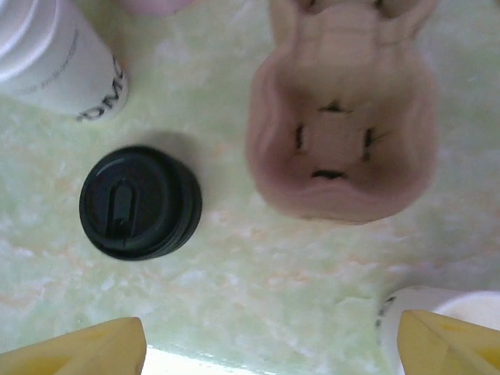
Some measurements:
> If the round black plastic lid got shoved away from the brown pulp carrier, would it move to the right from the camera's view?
no
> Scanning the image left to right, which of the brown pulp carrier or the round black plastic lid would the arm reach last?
the brown pulp carrier
